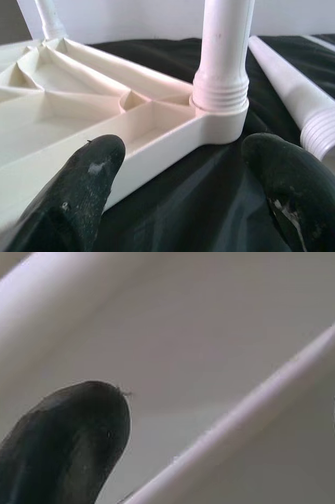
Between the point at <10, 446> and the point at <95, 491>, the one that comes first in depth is the point at <10, 446>.
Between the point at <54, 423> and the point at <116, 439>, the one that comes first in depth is the point at <54, 423>.
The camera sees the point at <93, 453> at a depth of 84 mm.
